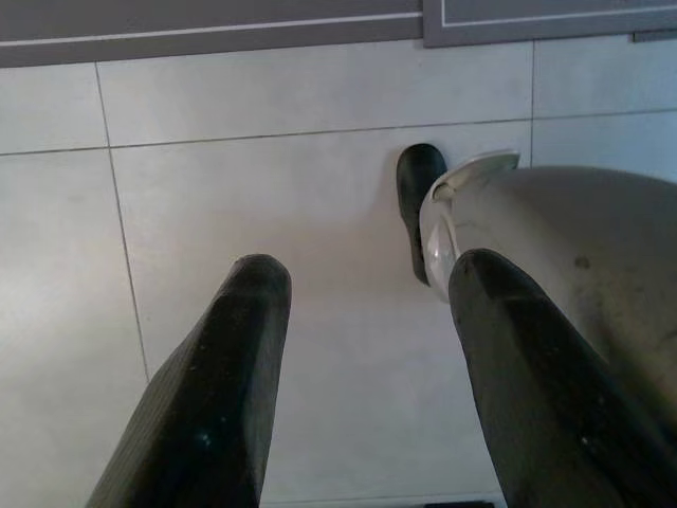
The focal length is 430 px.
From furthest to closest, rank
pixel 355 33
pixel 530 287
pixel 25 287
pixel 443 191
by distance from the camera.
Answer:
pixel 25 287 > pixel 355 33 > pixel 443 191 > pixel 530 287

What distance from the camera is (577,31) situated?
1.749ft

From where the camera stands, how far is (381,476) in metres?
0.680

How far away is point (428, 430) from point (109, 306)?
523 millimetres

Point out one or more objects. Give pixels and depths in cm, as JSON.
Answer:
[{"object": "white tiles", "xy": [266, 105], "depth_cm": 56.2}]

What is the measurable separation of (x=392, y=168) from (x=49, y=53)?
18.83 inches

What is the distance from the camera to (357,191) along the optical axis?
583 millimetres

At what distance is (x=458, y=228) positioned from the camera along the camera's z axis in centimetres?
25.8

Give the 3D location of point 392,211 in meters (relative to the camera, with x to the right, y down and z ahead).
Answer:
(0.075, -0.057, 0.589)

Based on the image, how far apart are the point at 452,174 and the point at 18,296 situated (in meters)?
0.656

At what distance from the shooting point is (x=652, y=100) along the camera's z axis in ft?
1.798

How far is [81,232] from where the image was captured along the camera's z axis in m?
0.604

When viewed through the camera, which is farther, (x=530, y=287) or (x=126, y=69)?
(x=126, y=69)

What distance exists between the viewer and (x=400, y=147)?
57.1cm

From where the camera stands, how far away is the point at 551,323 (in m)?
0.069

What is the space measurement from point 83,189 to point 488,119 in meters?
0.567

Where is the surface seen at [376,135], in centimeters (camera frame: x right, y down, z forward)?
(4.9, -15.6, 56.7)

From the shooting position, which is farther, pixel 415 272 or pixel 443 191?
pixel 415 272
